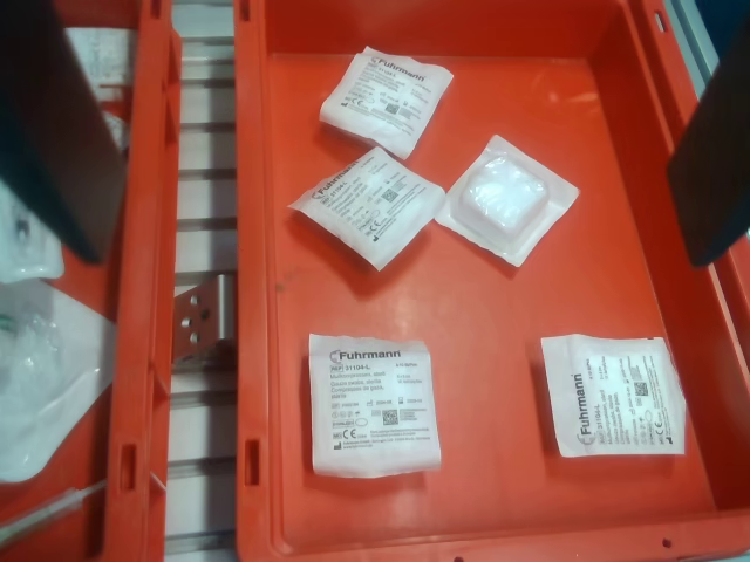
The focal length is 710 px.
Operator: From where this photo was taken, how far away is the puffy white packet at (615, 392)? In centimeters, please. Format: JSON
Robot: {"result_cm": 42.3}
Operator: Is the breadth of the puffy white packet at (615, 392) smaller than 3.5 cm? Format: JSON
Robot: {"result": false}
